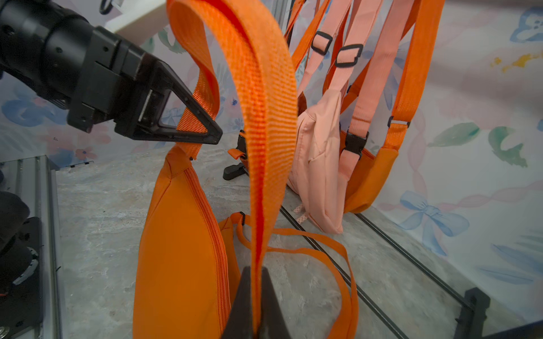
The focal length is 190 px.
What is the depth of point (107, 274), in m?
0.329
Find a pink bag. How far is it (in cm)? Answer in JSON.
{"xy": [321, 172], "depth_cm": 32.0}
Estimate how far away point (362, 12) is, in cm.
29.5
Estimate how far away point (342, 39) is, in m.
0.351
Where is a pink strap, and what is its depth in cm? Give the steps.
Pixel: (385, 53)
Edge pixels: (371, 62), (390, 69)
Apparent size = √((390 - 371)² + (69 - 62)²) = 20 px
Actual size ≈ 3.7 cm
Distance from the camera = focal length · actual size / apparent size = 190 · 3.7 / 20 = 35.1 cm
